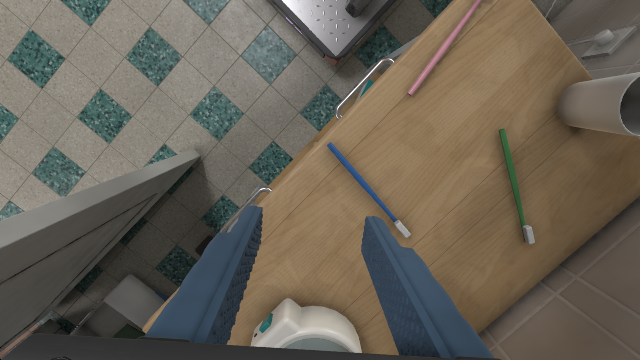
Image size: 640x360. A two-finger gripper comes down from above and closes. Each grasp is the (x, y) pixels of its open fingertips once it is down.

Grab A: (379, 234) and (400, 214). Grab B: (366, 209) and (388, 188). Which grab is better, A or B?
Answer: B

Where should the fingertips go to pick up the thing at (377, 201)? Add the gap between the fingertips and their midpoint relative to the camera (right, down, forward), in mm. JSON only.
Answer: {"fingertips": [[359, 196], [377, 181]], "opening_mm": 32, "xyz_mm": [69, 13, 469]}

